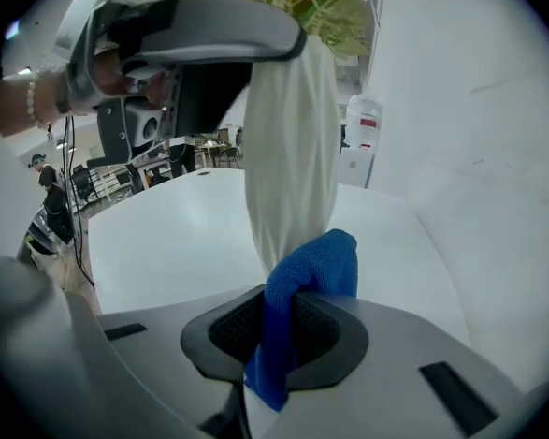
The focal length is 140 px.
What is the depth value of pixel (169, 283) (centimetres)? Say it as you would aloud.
eighteen centimetres
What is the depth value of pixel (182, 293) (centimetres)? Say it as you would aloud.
seventeen centimetres
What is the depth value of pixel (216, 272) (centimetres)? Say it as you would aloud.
twenty centimetres
